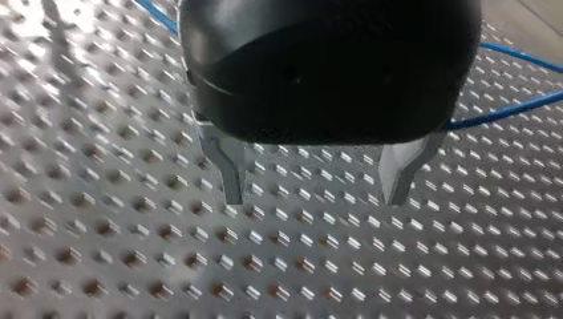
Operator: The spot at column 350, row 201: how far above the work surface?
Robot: around 0 mm
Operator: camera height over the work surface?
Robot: around 203 mm
